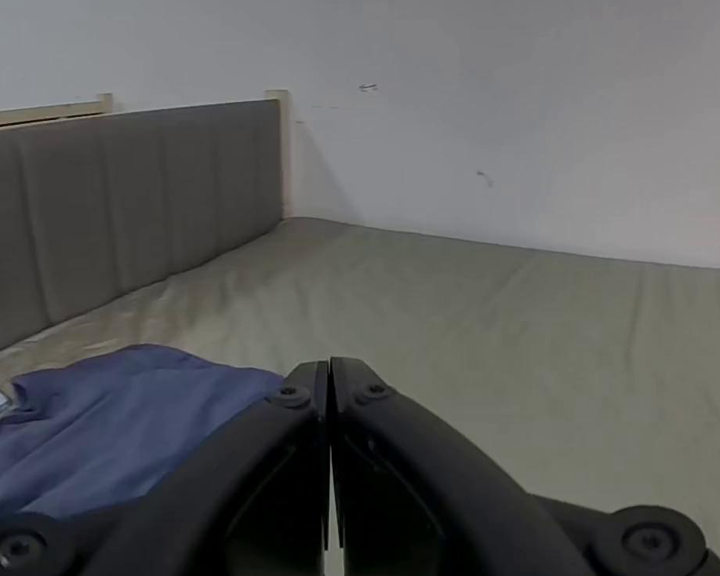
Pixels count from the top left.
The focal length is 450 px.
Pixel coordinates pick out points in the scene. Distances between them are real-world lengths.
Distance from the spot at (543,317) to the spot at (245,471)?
Approx. 24.6 in.
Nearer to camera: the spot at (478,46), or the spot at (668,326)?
The spot at (668,326).
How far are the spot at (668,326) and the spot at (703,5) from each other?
Approx. 21.1 in.
